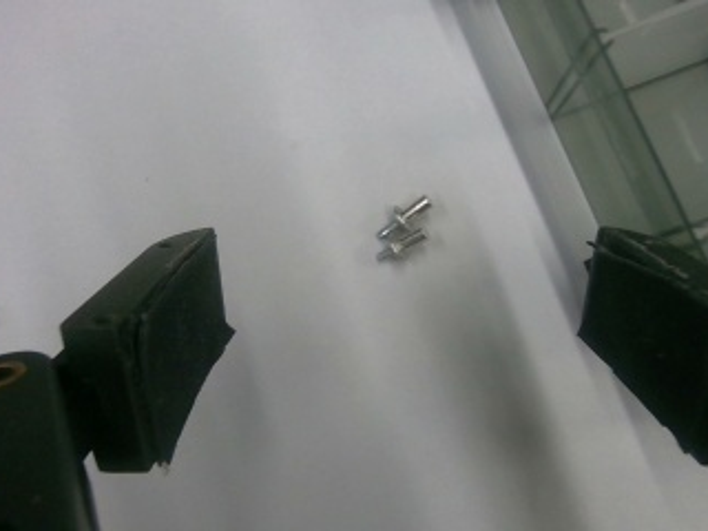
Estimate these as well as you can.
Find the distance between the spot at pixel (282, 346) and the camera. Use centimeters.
14.7 cm

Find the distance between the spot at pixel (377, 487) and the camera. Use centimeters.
14.0 cm

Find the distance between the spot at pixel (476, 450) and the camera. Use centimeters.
13.8 cm

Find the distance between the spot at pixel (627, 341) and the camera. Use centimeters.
8.4 cm

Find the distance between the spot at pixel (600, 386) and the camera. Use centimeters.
13.6 cm

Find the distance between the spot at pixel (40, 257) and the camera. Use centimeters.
15.9 cm

